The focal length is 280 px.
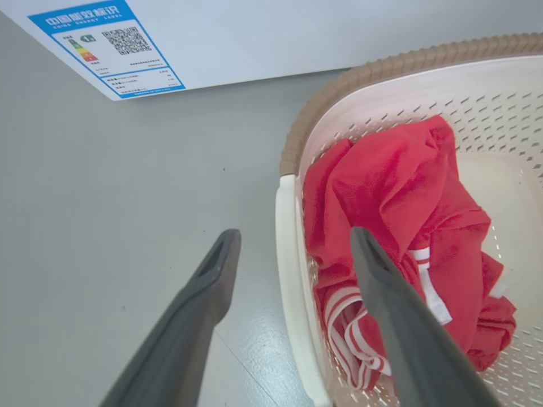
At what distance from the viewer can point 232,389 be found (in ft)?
0.891

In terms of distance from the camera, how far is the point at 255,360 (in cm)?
26.9

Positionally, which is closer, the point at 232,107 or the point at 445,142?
the point at 445,142

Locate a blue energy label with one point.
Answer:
(110, 51)

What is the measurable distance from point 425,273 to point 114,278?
0.949 ft

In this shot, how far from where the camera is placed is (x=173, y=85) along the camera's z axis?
0.904ft

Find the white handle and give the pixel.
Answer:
[285, 254]

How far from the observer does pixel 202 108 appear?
31.8 centimetres

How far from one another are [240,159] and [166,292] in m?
0.156

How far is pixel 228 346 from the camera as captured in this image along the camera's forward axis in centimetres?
27.6

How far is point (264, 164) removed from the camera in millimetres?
301

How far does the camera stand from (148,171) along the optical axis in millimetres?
309

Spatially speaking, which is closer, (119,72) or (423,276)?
(423,276)

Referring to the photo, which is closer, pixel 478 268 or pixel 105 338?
pixel 478 268

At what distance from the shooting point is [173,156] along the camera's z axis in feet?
1.020

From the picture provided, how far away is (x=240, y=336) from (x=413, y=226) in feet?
0.652

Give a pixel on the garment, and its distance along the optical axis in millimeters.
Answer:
(404, 187), 183 millimeters

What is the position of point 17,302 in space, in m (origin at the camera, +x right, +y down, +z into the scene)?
(-0.260, 0.102, 0.296)

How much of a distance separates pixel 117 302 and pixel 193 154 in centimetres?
17.0

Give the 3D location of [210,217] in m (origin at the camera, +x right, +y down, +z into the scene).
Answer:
(-0.064, 0.015, 0.299)
